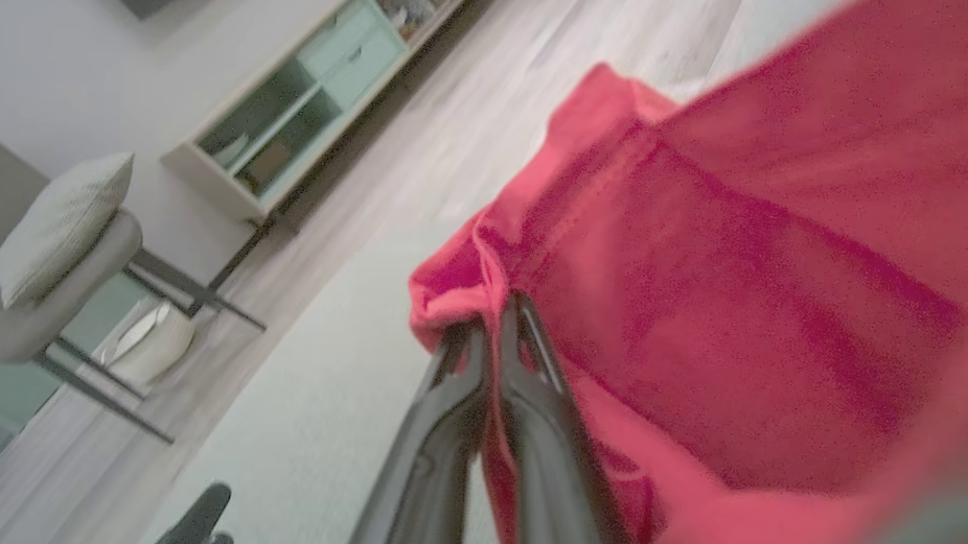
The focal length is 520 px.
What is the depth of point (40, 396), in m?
2.22
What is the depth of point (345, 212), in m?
1.83
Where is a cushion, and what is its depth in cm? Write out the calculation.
Location: (58, 230)
Opposite edges: (3, 303), (115, 154)
Span in the image = √((115 - 3)² + (303 - 154)²) = 186 px
Real span ≈ 42.8 cm
Depth = focal length × real span / span in the image = 520 × 42.8 / 186 = 119.7 cm
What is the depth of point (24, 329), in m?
1.18
